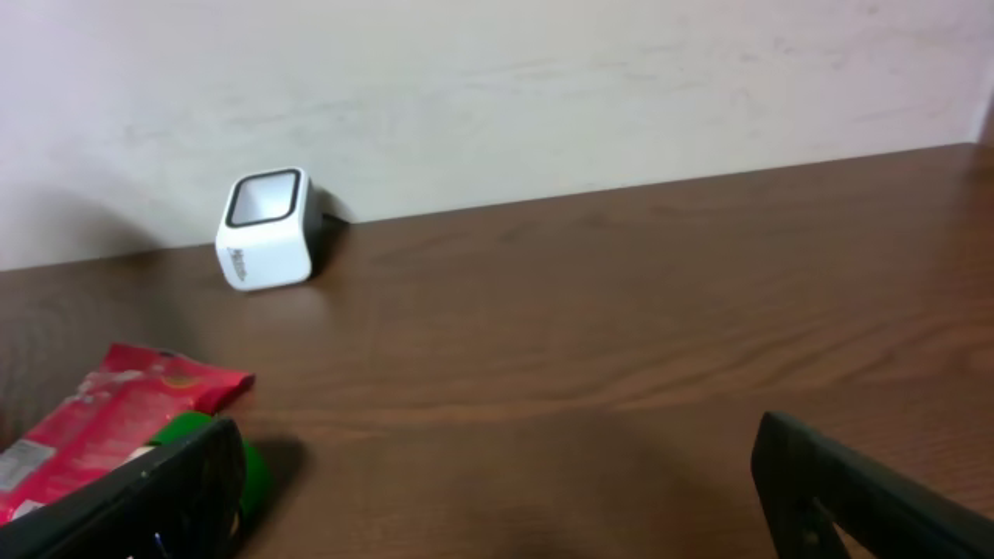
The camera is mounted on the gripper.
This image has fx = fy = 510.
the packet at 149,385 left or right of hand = left
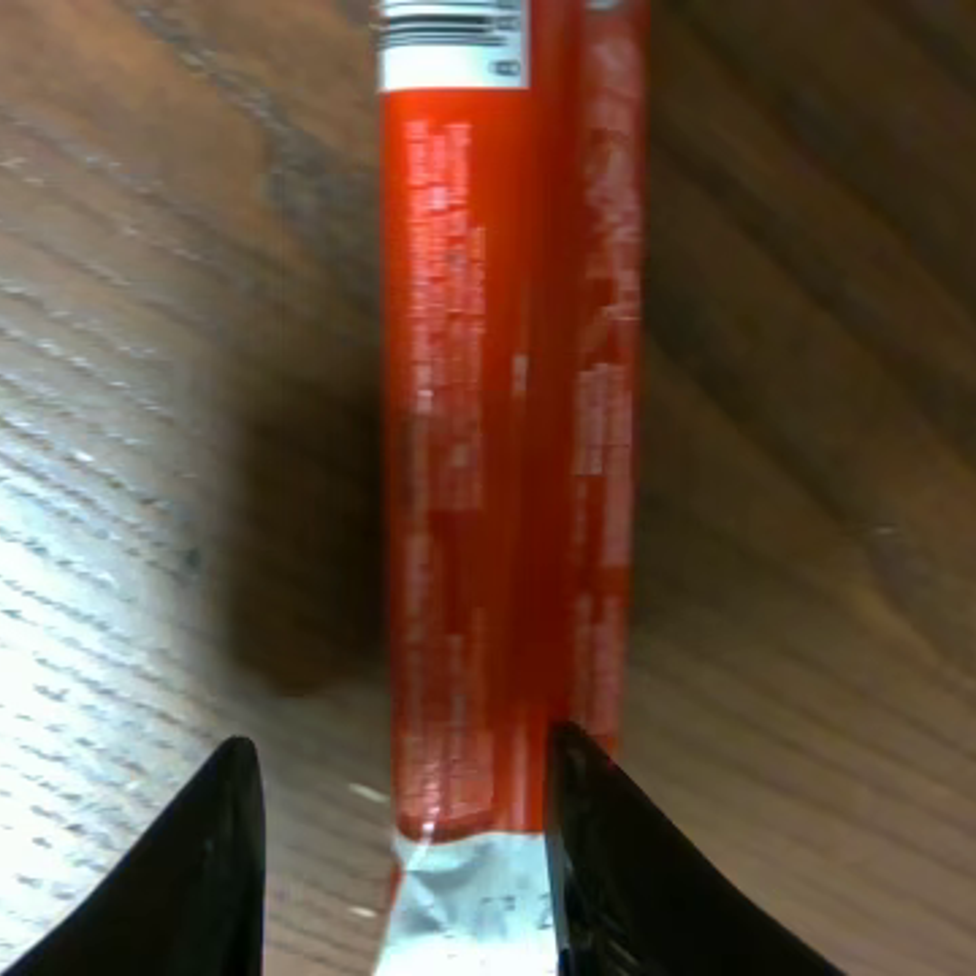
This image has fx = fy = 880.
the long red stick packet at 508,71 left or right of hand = right
